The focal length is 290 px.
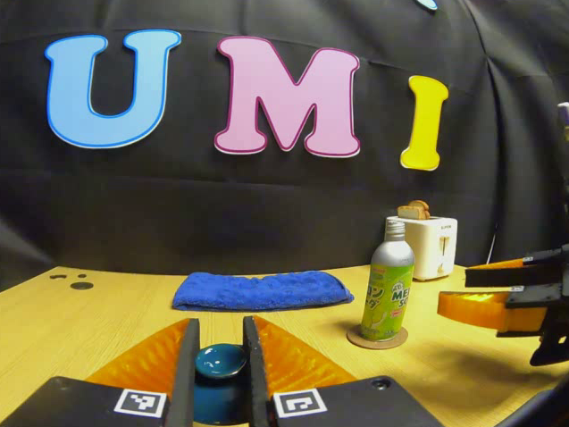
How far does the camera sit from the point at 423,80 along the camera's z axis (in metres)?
0.751

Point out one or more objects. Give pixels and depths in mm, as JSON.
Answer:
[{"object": "teal lid", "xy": [221, 361], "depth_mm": 109}, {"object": "bottle", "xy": [389, 291], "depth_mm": 372}]

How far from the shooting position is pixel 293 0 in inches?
23.49

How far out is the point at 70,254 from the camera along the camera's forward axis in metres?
0.591

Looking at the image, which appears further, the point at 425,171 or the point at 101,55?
the point at 425,171

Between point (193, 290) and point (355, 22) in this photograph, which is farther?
point (355, 22)

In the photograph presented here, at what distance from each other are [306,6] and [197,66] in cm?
39.3

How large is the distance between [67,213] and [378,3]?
3.885 feet

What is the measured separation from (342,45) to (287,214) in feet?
1.812

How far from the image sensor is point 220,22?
54.7cm

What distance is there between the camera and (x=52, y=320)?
335 millimetres

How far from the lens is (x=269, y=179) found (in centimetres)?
68.3

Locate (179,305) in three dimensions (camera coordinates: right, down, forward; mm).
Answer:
(-194, 207, 507)

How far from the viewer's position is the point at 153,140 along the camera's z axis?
569mm

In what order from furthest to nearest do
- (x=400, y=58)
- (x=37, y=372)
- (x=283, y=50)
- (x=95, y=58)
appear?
(x=400, y=58) → (x=283, y=50) → (x=95, y=58) → (x=37, y=372)

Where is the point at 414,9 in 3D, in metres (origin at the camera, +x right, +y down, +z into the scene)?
(0.552, -0.827, 0.737)

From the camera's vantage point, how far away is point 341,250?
797 mm

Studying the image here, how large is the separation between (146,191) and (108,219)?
12.4 cm
